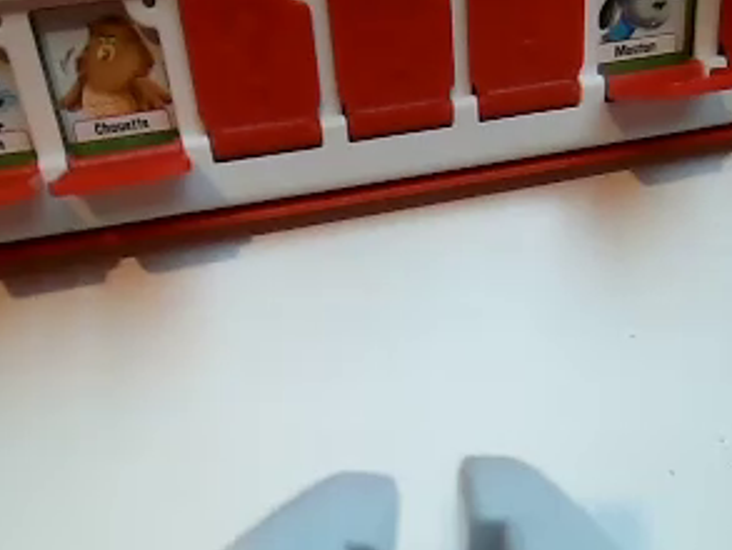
Planning a pinch grasp on the partly exposed card near <101, 56>: how wide is it? Reply in plain English.
Answer:
Best guess: 2.4 cm.
Please tell me the depth of the partly exposed card near <101, 56> as seen from the camera. Reply in plain English.
Answer:
Approximately 18.7 cm.
